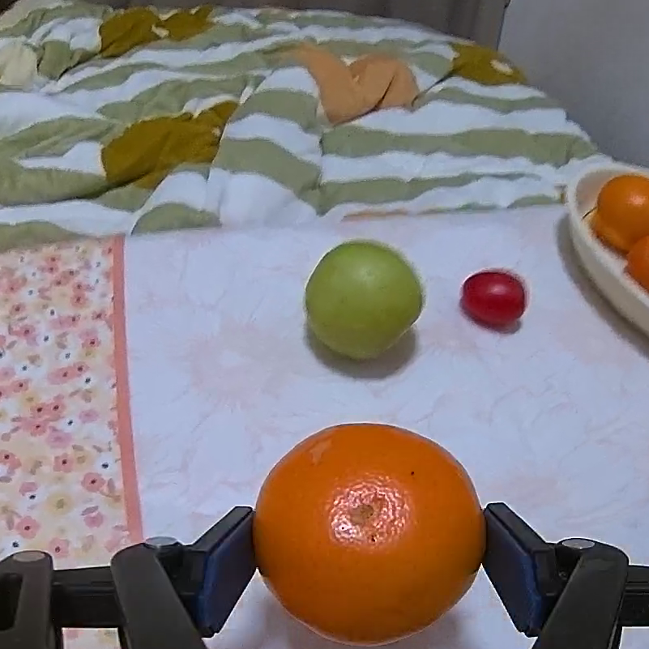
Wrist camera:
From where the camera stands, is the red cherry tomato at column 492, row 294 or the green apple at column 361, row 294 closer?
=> The green apple.
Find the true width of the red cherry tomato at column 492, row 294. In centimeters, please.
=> 3.4 centimeters.
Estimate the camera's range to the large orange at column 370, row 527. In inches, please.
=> 5.1 inches.
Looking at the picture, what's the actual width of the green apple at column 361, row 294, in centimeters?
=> 5.2 centimeters.
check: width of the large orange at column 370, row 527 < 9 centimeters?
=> Yes.
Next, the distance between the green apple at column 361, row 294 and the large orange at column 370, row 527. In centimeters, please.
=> 14.4 centimeters.
